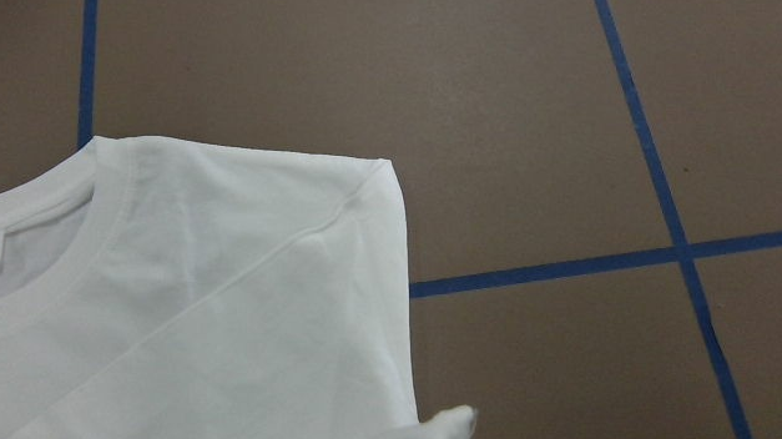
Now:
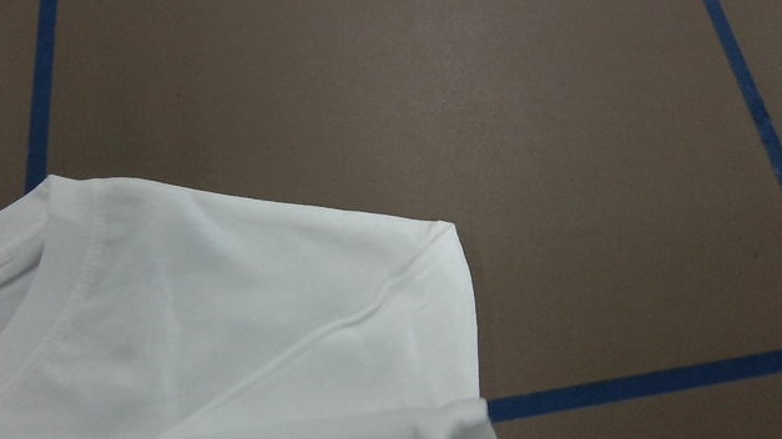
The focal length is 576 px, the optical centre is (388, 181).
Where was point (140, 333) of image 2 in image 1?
[166, 243]
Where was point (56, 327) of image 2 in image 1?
[107, 241]
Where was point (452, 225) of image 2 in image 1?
[388, 161]
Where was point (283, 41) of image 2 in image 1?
[266, 31]
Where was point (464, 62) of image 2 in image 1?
[405, 43]
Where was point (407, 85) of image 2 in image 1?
[361, 61]
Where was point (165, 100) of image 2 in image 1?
[178, 78]
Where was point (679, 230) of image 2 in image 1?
[563, 162]
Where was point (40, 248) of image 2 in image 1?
[92, 188]
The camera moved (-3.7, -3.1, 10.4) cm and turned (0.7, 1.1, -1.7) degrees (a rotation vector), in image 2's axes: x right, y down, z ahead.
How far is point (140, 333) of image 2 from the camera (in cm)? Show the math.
Match in image 1: (166, 243)
Lens distortion: small
Without the rotation = (166, 243) rotated by (-0.7, -1.1, 1.7) degrees = (151, 244)
Parallax in y = 244 − 333 = -89 px
Pixels from centre = 244 − 181 = 63 px
Depth = (focal length × move down − pixels from centre × move ahead) / parallax = (576 × (-3.1) − 63 × 10.4) / (-89) = (-1785.6 − 655.2) / (-89) = -2440.8 / (-89) = 27.4 cm
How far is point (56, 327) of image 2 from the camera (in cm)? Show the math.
Match in image 1: (107, 241)
Lens distortion: small
Without the rotation = (107, 241) rotated by (-0.7, -1.1, 1.7) degrees = (91, 240)
Parallax in y = 240 − 327 = -87 px
Pixels from centre = 240 − 181 = 59 px
Depth = (focal length × move down − pixels from centre × move ahead) / parallax = (576 × (-3.1) − 59 × 10.4) / (-87) = (-1785.6 − 613.6) / (-87) = -2399.2 / (-87) = 27.6 cm
